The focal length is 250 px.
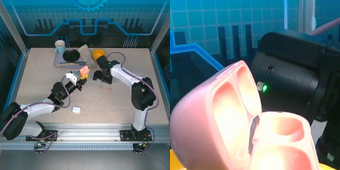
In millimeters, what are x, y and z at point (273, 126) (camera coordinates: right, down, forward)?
(7, 16, 92)

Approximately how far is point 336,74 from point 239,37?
525 mm

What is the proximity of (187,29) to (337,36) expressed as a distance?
44.2cm

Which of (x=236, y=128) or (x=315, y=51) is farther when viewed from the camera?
(x=315, y=51)

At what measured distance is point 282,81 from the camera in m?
0.182

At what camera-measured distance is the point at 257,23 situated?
2.315 ft

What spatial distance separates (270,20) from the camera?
0.733m

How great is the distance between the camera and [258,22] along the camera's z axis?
708mm

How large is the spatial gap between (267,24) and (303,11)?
0.142 m

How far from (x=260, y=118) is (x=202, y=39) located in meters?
0.545

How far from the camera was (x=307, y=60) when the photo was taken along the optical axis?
0.593 feet

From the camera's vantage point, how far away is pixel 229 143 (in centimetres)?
5.7

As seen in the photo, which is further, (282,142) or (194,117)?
(282,142)

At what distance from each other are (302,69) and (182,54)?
449mm

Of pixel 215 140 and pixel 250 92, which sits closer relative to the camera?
pixel 215 140

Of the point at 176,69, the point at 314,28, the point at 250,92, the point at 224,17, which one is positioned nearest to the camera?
the point at 250,92

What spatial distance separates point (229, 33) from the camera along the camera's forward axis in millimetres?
653

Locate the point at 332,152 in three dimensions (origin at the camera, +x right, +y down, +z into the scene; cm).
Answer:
(6.1, 5.3, 19.0)

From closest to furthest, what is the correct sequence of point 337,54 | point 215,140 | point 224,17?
1. point 215,140
2. point 337,54
3. point 224,17

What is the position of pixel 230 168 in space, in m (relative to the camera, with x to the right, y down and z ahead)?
(-0.005, 0.017, 0.052)

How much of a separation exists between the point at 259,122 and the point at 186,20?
1.755ft

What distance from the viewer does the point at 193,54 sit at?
59.8cm

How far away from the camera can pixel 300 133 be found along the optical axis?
8.4 cm
